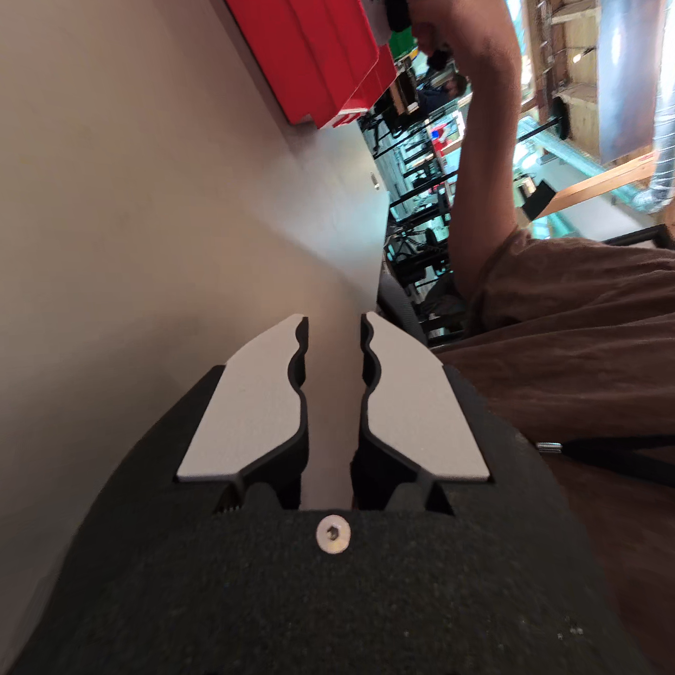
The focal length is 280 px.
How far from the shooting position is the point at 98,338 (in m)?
0.105

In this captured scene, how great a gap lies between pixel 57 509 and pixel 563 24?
7572 millimetres

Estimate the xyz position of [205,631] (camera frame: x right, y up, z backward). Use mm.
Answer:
(-18, -41, -39)

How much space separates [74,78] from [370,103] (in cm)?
40.4

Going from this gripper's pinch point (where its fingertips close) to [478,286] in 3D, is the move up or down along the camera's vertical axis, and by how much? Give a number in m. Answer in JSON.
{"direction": "up", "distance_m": 0.070}

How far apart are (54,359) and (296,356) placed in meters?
0.079

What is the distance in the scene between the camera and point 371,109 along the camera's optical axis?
2489 mm

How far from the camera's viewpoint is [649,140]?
322.4 centimetres

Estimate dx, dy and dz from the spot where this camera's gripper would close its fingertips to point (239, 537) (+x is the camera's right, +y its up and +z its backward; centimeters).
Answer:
(-1.5, -4.4, 9.5)

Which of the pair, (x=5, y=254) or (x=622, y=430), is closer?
(x=5, y=254)

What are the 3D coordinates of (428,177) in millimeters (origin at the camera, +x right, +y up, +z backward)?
(1531, 2681, -4752)

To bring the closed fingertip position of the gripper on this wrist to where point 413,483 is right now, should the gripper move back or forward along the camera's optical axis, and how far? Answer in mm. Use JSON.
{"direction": "back", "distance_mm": 84}

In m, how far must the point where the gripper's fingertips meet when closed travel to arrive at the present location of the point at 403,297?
0.357

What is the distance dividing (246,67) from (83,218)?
0.238 meters

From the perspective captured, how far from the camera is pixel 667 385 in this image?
23.2cm

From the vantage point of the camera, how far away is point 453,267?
0.485 meters

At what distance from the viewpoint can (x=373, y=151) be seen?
144.90 inches

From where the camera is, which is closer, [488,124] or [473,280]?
[488,124]

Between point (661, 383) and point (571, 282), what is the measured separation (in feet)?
0.553

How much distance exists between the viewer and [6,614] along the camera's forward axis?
0.072 meters

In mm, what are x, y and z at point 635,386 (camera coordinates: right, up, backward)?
(255, -42, -243)

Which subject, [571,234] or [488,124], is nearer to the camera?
[488,124]

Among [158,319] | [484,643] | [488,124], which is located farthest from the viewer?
[488,124]

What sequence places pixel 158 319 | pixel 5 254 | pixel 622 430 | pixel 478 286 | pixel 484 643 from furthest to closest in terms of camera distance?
pixel 478 286 > pixel 622 430 > pixel 158 319 > pixel 5 254 > pixel 484 643

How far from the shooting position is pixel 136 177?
0.135 meters

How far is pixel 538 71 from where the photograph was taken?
4811 mm

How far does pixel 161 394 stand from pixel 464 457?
0.381 feet
